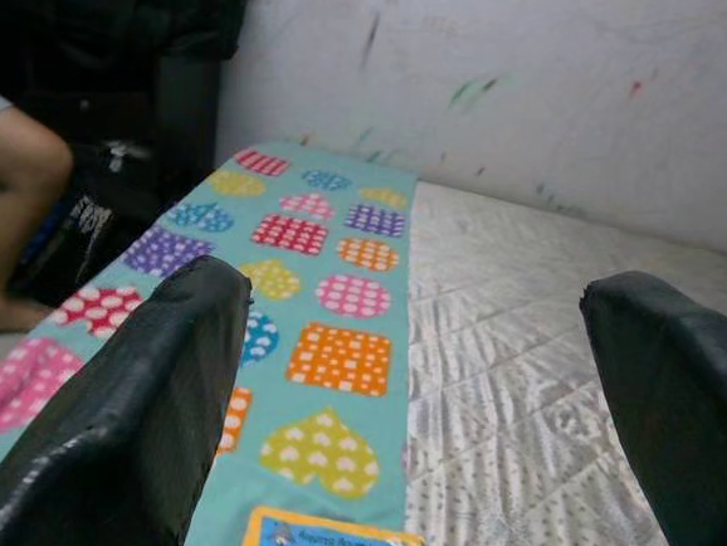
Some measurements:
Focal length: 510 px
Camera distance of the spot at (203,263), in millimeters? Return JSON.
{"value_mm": 94}
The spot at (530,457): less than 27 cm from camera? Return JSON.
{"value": false}
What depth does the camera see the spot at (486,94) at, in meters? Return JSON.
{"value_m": 1.382}
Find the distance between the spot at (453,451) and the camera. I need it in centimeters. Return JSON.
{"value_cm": 58.9}
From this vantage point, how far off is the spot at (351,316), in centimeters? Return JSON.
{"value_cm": 79.0}
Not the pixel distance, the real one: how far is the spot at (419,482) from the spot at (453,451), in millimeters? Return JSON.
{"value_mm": 67}
